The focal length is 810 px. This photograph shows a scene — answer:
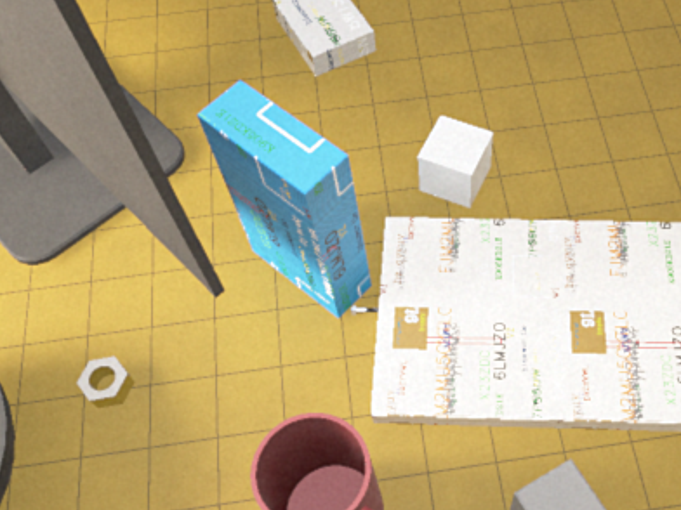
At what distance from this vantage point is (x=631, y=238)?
62.9 cm

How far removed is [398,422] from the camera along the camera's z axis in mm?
591

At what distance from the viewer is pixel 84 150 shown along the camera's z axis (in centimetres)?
57.1

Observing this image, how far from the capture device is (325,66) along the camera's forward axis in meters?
0.77

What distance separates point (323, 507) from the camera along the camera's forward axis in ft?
1.85

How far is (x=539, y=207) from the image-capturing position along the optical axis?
676mm

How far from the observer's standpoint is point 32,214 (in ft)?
2.36

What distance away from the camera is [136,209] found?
565 mm

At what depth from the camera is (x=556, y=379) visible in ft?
1.89
